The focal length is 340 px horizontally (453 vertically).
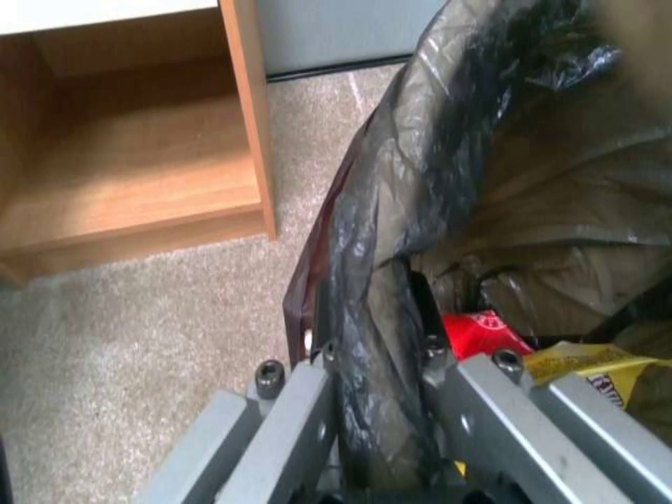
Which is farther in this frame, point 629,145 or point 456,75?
point 629,145

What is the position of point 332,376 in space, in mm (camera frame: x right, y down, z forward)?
(-1, 26, 99)

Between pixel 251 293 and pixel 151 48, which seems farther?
pixel 151 48

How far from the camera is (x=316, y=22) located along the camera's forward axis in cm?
66.6

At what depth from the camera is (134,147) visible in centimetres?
54.6

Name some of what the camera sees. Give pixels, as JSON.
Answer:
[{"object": "yellow snack packet", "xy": [596, 368]}]

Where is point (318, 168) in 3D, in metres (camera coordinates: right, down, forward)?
(-0.031, -0.117, 0.618)

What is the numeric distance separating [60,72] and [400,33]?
0.651 metres

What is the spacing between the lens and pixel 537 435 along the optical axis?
0.236ft

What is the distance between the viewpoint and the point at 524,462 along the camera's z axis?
71 millimetres

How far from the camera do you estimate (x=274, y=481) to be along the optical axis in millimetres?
69

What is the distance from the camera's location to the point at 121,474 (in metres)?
0.405

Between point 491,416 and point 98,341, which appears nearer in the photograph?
point 491,416

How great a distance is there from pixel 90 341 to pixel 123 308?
0.051 metres

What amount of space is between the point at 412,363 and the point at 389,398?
0.034ft

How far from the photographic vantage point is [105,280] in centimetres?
52.2

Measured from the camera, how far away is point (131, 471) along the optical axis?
40.7 cm

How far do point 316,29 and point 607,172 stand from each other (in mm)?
599
